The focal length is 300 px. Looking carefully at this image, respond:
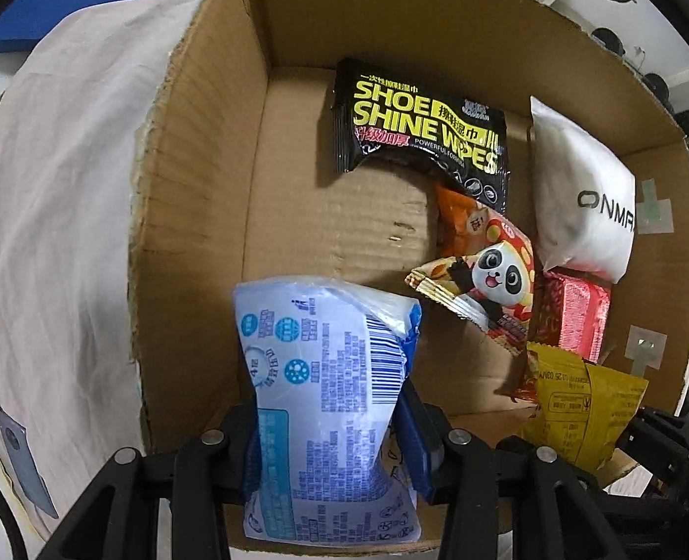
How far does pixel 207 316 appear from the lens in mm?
123

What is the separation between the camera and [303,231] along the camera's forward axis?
0.580ft

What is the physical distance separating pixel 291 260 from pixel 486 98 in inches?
7.34

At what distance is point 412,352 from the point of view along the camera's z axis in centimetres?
9.5

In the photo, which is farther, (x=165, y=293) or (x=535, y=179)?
(x=535, y=179)

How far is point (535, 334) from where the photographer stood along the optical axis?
194 millimetres

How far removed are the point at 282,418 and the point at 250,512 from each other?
0.040m

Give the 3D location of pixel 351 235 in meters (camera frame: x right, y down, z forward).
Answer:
(0.005, -0.027, 0.180)

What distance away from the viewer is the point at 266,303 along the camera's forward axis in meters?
0.087

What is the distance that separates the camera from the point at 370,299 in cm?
9.3

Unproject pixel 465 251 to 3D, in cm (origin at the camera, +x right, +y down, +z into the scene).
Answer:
(6.7, -1.6, 15.8)

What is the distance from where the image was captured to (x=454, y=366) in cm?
19.1

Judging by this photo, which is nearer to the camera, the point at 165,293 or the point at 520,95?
the point at 165,293

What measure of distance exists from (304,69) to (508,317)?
0.202 metres

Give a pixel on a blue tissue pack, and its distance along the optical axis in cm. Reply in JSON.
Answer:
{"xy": [330, 389], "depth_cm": 7.9}

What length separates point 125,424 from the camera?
6.45 inches

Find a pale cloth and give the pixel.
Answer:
[53, 221]

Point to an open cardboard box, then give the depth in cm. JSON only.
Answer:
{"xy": [196, 201], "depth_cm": 10.3}

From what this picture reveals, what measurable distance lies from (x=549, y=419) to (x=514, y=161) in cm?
18.1
